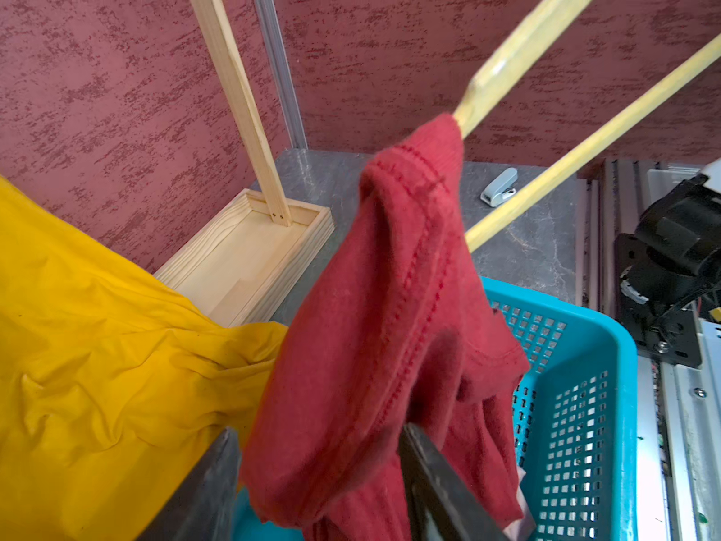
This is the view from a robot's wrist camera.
Does reaching the teal basket at pixel <573, 399> mean moving the hand left or right? Use a full sentence. -> Relative to the end effector, the teal basket at pixel <573, 399> falls on the right.
Does the TCP fall short of the teal basket at pixel <573, 399> after 0.3 m along its heading? Yes or no? -> no
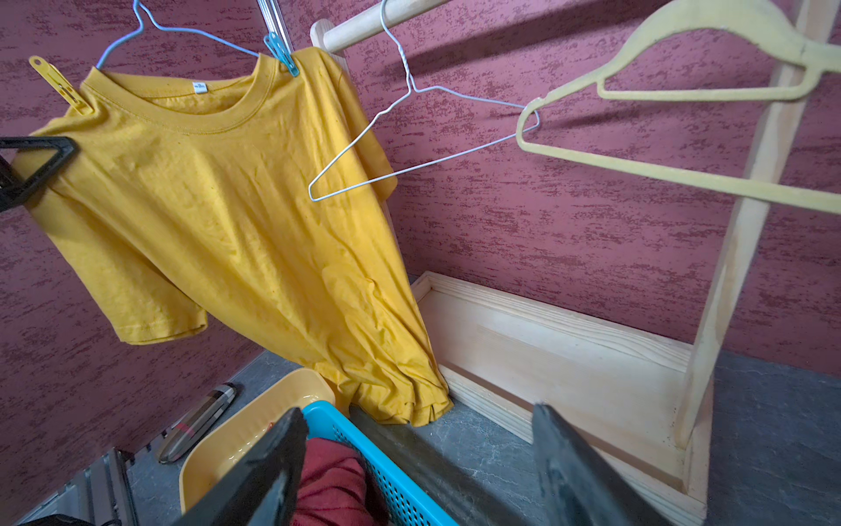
Does reaching the mustard yellow t-shirt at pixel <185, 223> mean moving the hand left or right? Use a full sentence. -> Relative to the end effector, the mustard yellow t-shirt falls on the left.
Does the TCP fall short of the mustard yellow t-shirt after 0.7 m along its heading? Yes or no? -> no
